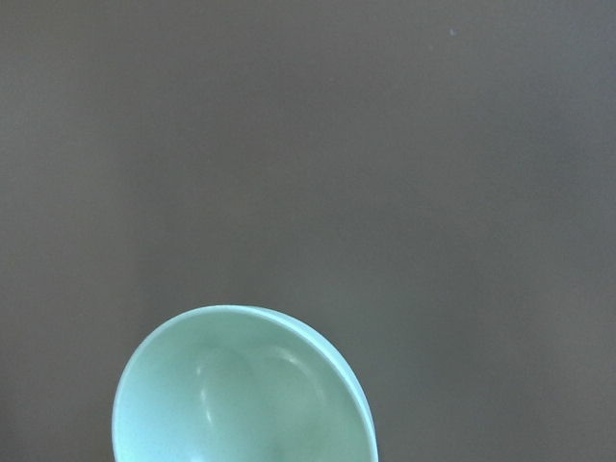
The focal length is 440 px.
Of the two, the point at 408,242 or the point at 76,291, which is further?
the point at 76,291

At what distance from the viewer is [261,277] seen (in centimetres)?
25.9

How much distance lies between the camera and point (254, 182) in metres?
0.258

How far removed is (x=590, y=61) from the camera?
0.207 metres

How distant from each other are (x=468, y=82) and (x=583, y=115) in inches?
2.17

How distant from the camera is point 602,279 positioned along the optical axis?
20.9 cm

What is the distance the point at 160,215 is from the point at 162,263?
3.0cm

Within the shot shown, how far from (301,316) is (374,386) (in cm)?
5.5

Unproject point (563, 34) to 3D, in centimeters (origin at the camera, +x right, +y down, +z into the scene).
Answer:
(12.0, -9.2, 21.0)

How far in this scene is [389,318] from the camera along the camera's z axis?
23.9 centimetres

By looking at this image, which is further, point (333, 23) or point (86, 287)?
point (86, 287)

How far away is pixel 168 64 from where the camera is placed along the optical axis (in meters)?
0.272

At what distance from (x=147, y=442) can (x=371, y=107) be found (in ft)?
0.712

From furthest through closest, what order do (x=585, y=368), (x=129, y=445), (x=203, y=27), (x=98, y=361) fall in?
1. (x=98, y=361)
2. (x=203, y=27)
3. (x=129, y=445)
4. (x=585, y=368)

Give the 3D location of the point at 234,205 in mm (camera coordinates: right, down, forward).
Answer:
(-44, -14, 262)

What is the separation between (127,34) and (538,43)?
236 mm

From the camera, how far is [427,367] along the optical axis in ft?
0.767

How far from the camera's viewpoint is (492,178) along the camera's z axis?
0.221m

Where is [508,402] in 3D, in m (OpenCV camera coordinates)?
(0.100, 0.087, 0.223)

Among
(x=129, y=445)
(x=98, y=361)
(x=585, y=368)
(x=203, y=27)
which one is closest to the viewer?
(x=585, y=368)

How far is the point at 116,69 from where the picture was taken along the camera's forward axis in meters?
0.282

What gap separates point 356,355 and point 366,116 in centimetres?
13.0

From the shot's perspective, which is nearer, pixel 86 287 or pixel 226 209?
pixel 226 209
